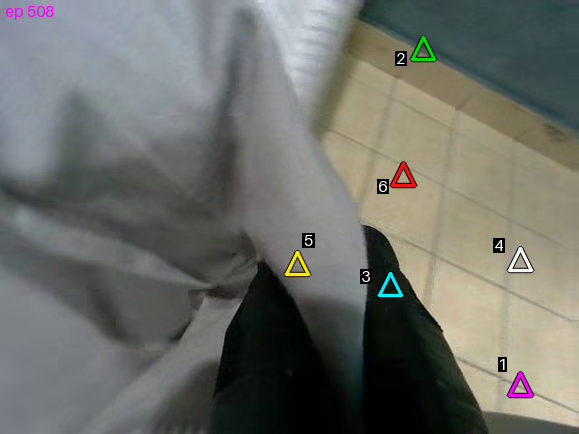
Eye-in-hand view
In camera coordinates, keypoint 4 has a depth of 35.4 inches.
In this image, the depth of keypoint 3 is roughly 2.4 inches.
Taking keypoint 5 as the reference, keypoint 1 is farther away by 27.7 inches.
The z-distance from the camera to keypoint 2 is 36.3 inches.
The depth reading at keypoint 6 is 34.5 inches.
